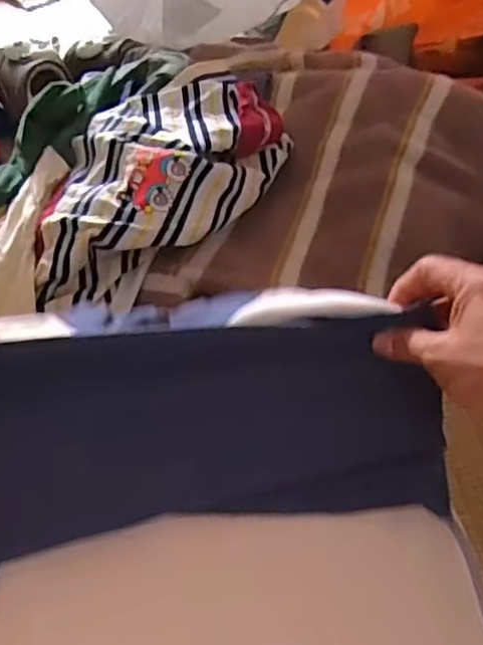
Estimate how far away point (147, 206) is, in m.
0.541
